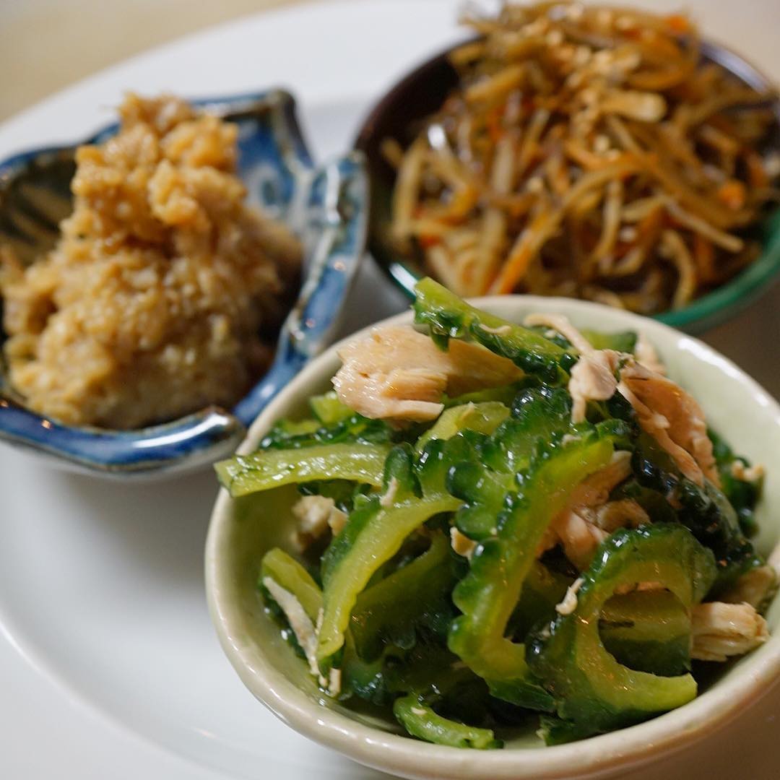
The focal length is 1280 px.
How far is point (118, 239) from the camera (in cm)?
27.1
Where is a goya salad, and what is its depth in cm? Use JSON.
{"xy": [508, 529], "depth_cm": 18.0}
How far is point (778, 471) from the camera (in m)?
0.216
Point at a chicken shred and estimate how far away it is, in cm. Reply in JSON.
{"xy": [412, 373], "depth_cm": 20.1}
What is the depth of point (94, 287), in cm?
26.7
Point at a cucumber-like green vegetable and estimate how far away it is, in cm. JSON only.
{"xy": [516, 565], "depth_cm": 18.1}
